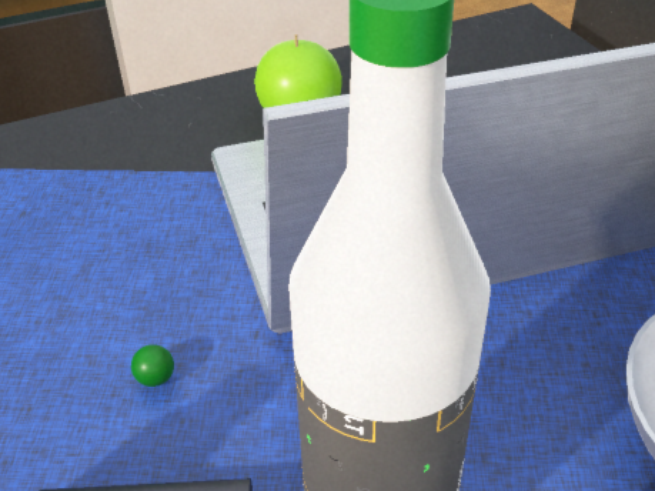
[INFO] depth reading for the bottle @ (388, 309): 278 millimeters
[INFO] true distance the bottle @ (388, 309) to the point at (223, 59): 2031 millimeters
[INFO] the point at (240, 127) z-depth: 736 millimeters
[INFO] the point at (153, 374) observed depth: 499 millimeters
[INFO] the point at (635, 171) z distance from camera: 512 millimeters
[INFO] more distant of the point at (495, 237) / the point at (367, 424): the point at (495, 237)
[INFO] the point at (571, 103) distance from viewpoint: 438 millimeters
